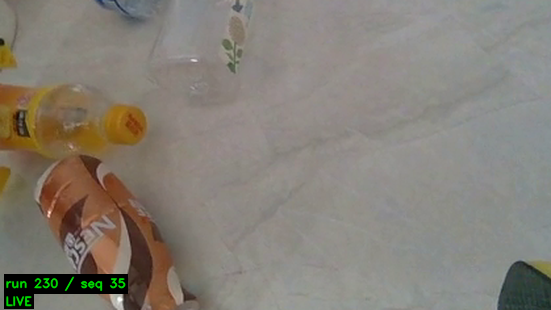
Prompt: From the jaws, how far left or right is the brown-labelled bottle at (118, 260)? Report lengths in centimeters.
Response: left by 7.2 cm

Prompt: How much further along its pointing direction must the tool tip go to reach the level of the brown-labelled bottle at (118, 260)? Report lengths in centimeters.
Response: 16.3 cm

